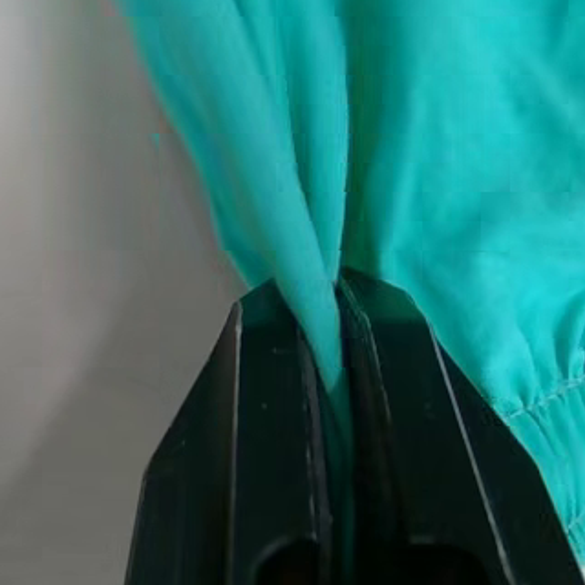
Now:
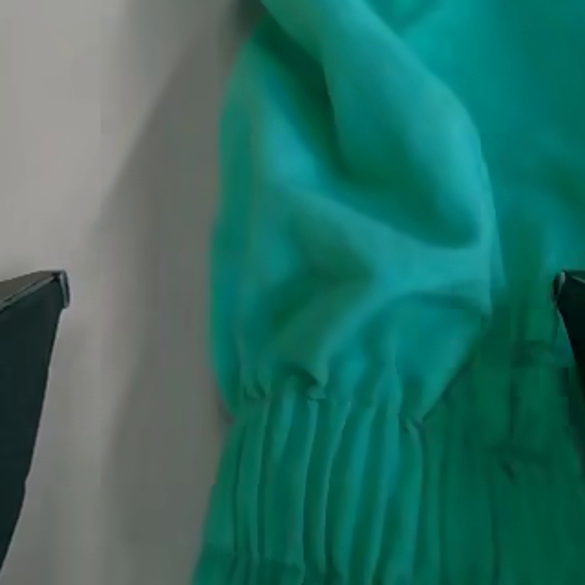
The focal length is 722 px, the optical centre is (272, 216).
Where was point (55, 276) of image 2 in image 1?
on the gripper
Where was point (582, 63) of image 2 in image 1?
out of view
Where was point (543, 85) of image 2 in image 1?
out of view
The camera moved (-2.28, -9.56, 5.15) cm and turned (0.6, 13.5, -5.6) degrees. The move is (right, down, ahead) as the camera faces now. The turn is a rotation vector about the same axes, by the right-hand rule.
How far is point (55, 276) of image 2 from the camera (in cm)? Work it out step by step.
Match in image 1: it moves with the camera, so can't triangulate
Estimated depth ≈ 9.1 cm
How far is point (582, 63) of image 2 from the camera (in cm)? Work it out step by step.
Match in image 1: out of view, so can't triangulate
Estimated depth ≈ 11.6 cm
